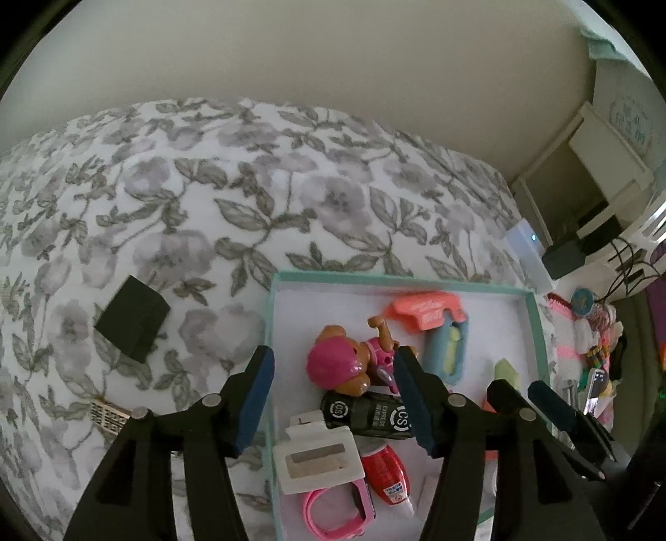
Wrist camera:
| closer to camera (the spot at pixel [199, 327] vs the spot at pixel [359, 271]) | The spot at pixel [199, 327] |
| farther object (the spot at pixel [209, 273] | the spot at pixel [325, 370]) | The spot at pixel [209, 273] |
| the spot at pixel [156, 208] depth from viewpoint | 19.7 cm |
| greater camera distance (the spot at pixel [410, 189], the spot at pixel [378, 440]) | The spot at pixel [410, 189] |
